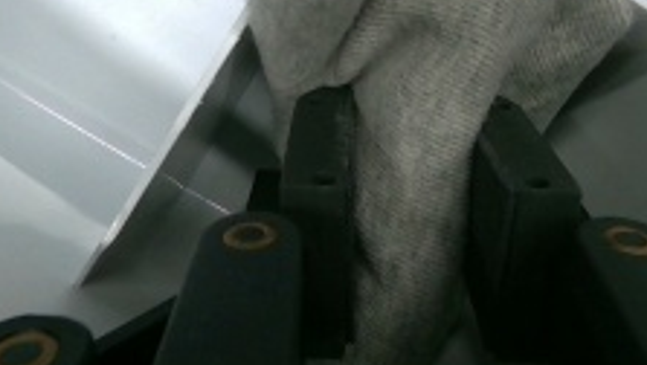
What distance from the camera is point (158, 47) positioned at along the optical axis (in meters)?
0.139

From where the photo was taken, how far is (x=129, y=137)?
5.53 inches

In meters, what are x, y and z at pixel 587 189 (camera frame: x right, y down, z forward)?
(0.043, 0.001, 0.100)

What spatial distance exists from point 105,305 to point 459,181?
0.169ft

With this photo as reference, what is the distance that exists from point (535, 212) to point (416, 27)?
0.091ft

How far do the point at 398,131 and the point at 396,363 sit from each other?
0.031m

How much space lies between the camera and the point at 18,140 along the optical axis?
12.4 centimetres

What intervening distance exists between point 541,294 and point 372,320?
0.075 ft

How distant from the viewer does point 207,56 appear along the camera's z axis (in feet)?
0.457

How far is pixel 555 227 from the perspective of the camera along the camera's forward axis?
7.0 cm

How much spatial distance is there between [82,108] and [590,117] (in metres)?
0.105

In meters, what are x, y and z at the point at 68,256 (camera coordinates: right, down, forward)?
(-0.038, 0.011, 0.098)

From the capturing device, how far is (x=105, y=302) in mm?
91

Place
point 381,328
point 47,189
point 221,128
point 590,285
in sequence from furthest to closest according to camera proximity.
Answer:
point 221,128 > point 47,189 > point 381,328 > point 590,285

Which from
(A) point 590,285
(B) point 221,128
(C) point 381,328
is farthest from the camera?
(B) point 221,128

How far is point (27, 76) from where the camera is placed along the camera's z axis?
0.453 feet

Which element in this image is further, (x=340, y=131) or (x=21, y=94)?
(x=21, y=94)

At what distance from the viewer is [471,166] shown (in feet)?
0.272

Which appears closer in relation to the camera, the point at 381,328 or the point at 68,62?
the point at 381,328

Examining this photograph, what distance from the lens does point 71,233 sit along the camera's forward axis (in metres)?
0.105

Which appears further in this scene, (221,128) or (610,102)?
(221,128)

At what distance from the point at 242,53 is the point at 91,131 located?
0.209 ft

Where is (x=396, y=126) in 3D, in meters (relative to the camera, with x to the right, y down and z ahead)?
(0.010, -0.008, 0.082)
